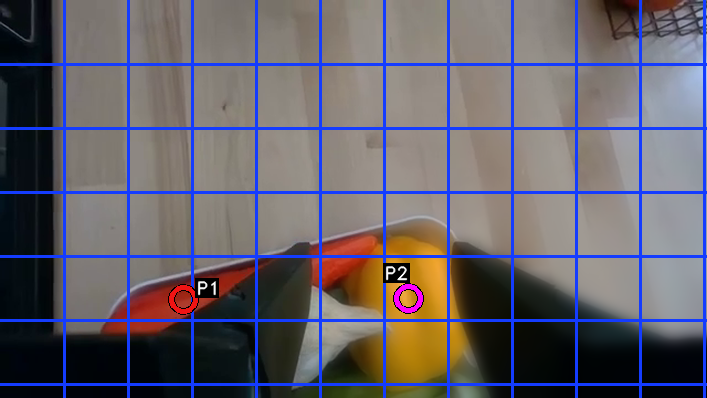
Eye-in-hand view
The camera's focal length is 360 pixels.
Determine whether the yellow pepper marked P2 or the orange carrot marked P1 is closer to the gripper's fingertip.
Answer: yellow pepper
